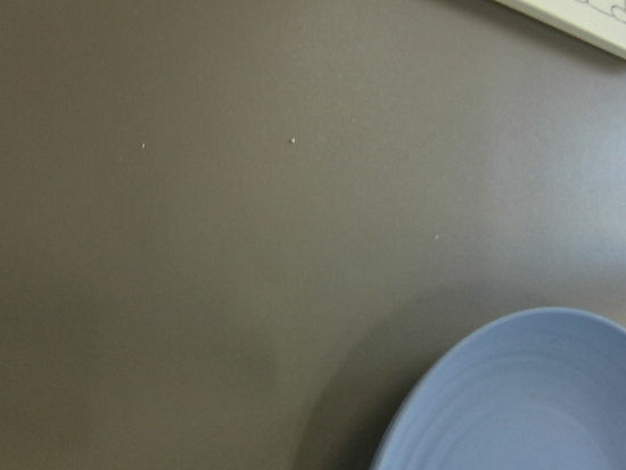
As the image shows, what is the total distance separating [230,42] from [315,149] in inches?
2.46

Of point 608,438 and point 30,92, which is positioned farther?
point 608,438

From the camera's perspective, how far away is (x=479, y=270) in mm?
273

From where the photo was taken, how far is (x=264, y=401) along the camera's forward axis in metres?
0.216

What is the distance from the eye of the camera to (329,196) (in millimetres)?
248

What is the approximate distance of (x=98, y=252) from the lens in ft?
0.670

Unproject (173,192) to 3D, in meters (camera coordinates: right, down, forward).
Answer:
(-0.057, -0.017, 0.220)

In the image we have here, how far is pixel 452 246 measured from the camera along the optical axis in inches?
10.59

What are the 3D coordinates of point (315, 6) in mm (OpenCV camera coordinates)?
(1, -116, 268)

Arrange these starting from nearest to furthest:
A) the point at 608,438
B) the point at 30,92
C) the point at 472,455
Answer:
1. the point at 30,92
2. the point at 472,455
3. the point at 608,438

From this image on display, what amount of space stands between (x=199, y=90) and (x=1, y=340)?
125 mm

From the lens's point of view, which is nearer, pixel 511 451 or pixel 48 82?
pixel 48 82

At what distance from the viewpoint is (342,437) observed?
225mm

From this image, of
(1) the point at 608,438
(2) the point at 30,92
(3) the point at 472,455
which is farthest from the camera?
(1) the point at 608,438

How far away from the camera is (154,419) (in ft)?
0.652

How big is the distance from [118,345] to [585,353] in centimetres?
22.3

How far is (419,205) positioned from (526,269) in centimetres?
7.3

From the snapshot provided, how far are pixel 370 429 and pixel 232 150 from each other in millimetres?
136

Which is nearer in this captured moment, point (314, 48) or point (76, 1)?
point (76, 1)

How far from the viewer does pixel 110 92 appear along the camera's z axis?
8.62 inches

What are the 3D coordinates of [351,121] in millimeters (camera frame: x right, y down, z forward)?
(19, -56, 261)

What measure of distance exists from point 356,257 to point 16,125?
14.9 centimetres

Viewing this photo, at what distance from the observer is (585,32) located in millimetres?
332
